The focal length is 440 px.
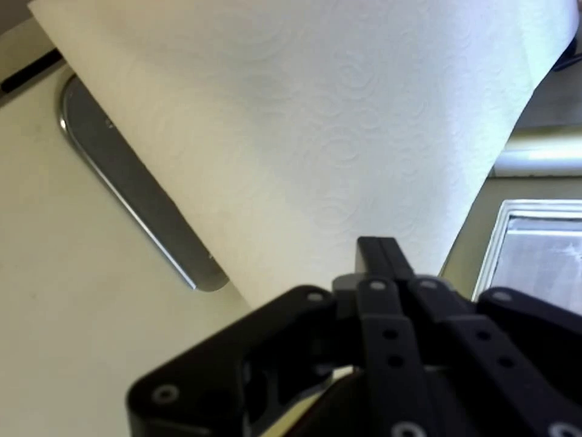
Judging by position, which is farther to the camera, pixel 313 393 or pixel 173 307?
pixel 173 307

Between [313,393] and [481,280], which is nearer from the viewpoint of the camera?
[313,393]

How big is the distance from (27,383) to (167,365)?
0.674 feet

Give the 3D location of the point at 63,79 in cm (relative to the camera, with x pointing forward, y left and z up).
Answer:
(25.9, 13.2, 8.0)

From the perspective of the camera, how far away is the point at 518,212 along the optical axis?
54.9 cm

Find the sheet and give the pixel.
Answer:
(339, 122)

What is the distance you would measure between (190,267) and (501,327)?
0.822 ft

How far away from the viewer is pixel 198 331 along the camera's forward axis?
341 mm

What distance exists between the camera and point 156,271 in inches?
12.29

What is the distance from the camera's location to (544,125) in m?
0.53

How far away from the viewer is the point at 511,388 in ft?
0.26

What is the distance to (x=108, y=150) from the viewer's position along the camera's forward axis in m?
0.28

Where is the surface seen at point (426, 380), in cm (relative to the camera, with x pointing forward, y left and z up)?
(8.3, -2.6, -3.0)

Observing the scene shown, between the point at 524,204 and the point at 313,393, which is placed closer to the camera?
the point at 313,393

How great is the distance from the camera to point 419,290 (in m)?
0.12

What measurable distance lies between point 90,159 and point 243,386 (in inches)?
8.63

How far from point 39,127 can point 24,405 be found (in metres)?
0.15

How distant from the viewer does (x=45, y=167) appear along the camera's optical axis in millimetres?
253
